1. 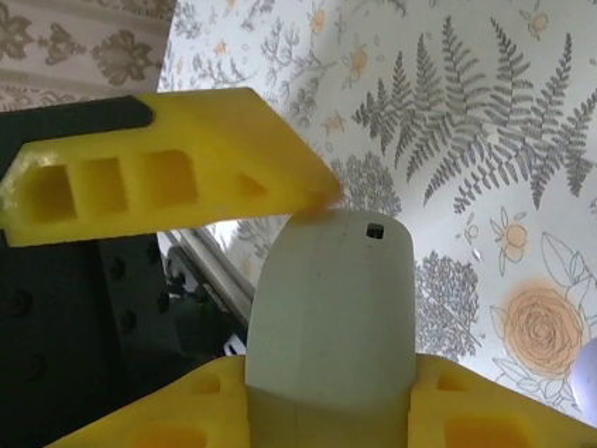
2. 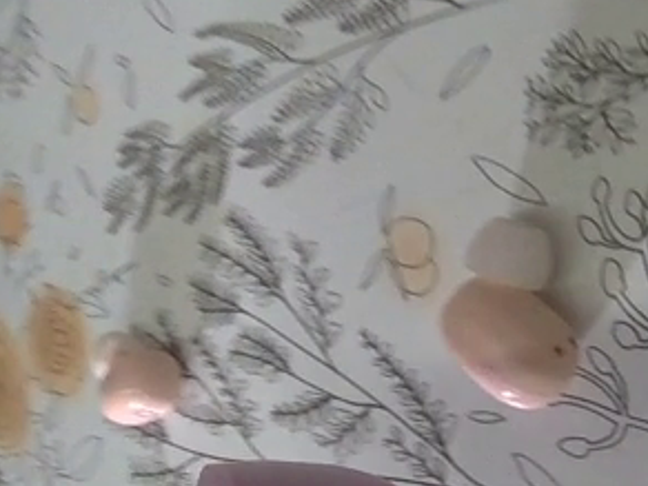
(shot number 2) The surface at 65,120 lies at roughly 21.5 centimeters from the camera.
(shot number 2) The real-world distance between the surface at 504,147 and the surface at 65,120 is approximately 12.3 centimeters.
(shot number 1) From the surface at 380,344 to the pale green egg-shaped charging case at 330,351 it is 0.8 centimeters.
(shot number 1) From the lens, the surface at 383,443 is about 8.4 centimeters away.
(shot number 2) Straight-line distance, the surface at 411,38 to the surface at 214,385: 8.7 centimeters.
